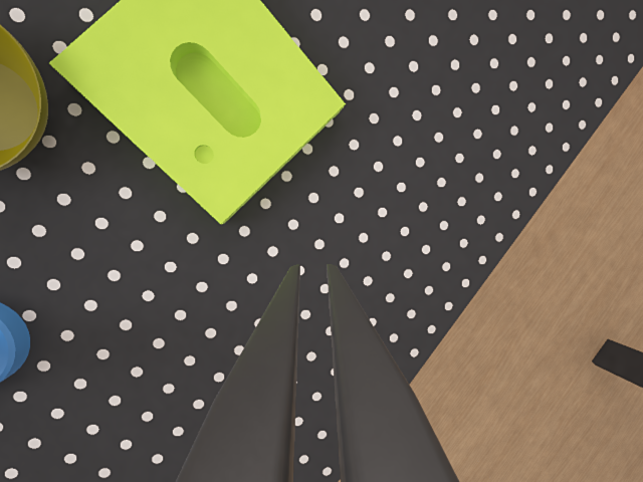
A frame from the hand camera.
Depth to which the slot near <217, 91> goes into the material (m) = 0.017
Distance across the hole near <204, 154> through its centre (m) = 0.017
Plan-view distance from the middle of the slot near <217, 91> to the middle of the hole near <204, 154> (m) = 0.059
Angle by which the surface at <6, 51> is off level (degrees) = 45
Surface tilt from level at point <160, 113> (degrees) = 0
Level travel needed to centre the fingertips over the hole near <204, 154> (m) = 0.109
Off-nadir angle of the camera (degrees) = 13
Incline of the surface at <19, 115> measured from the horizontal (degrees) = 0
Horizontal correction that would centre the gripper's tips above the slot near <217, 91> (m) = 0.149
